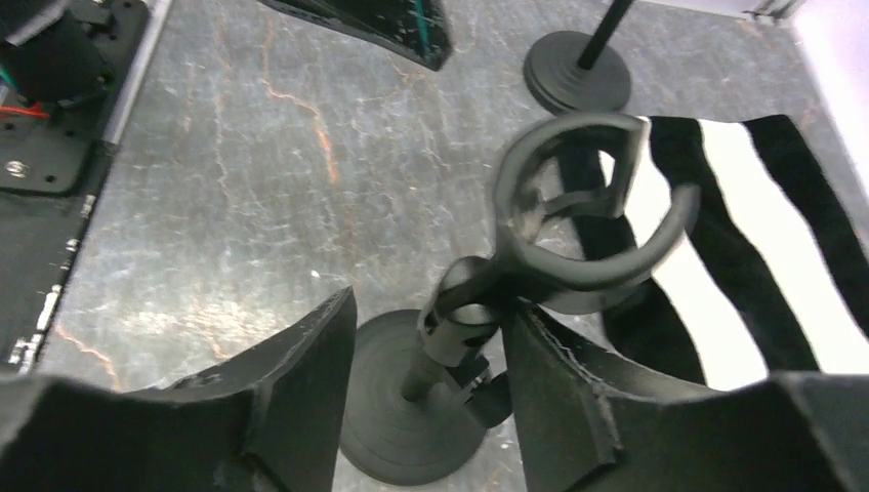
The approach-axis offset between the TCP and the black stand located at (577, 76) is 314 mm.
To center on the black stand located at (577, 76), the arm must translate right.
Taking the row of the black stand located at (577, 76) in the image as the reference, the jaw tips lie below it.
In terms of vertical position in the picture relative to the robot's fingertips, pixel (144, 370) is further down.
